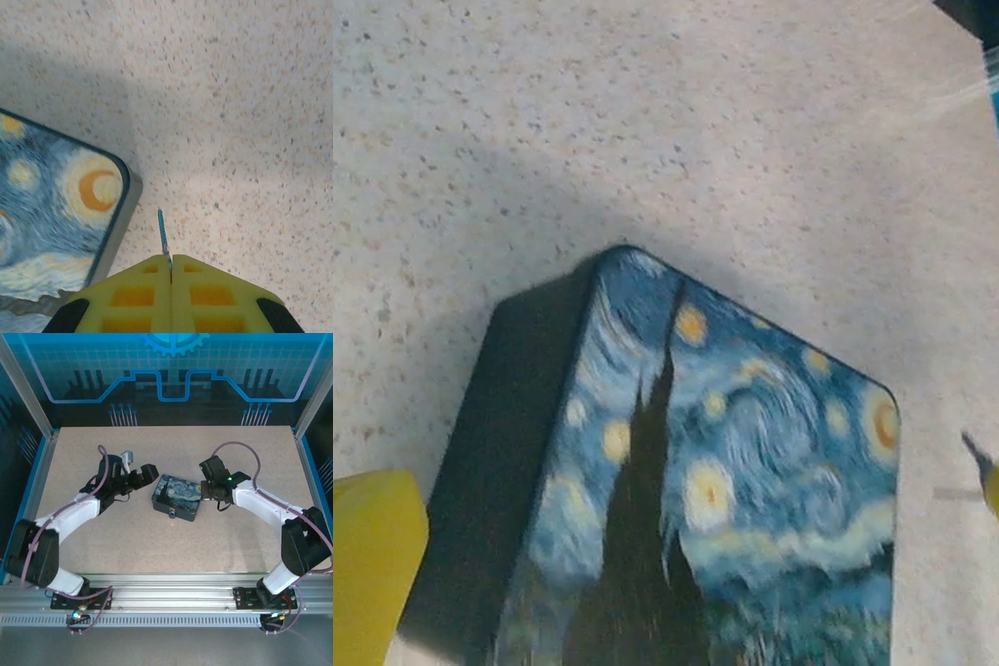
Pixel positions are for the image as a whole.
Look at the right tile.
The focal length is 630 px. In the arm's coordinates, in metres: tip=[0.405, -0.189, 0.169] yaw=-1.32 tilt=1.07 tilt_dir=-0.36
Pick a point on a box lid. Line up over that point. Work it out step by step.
Box lid: at (721, 486)
Spot straight below the gripper: (368, 497)
Gap right in the image ≈ 0.085 m
Gap up in the image ≈ 0.004 m
Image right, in the arm's axes = (cos(yaw), sin(yaw)) = (cos(-1.32), sin(-1.32)) = (0.248, -0.969)
Image up, in the arm's axes = (-sin(yaw), cos(yaw)) = (0.969, 0.248)
Move = gap right × image right + gap up × image up = 0.085 × (0.248, -0.969) + 0.004 × (0.969, 0.248) = (0.025, -0.081) m
Goal = tip + move = (0.405, -0.189) + (0.025, -0.081) = (0.430, -0.270) m
Distance to move = √(0.025² + (-0.081)²) = 0.085 m
Lined up before moving (within 0.02 m)? 0.085 ≥ 0.02, so no
